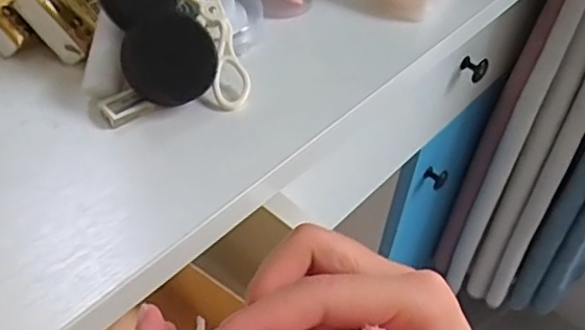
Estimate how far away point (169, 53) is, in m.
0.380
